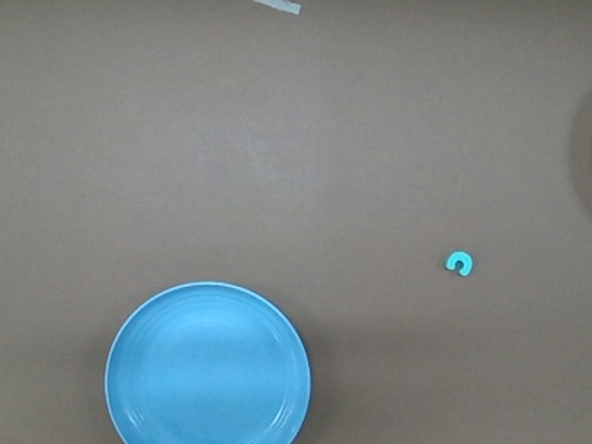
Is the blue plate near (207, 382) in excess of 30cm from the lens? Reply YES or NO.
YES

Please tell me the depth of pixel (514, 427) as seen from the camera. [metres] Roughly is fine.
0.58m

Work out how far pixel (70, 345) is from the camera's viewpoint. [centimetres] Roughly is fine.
54cm

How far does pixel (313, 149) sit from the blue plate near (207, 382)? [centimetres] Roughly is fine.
25cm

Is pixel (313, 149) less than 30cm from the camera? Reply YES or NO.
NO

